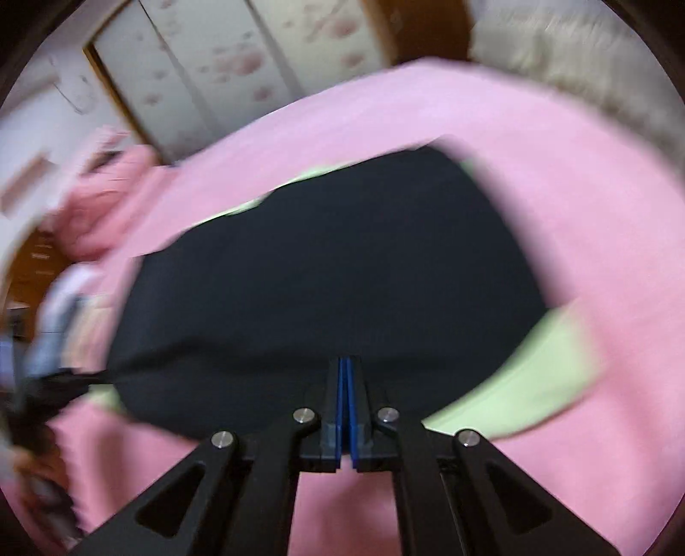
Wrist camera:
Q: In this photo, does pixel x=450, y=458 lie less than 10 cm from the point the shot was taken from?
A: Yes
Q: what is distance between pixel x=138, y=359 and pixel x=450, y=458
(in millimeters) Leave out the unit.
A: 329
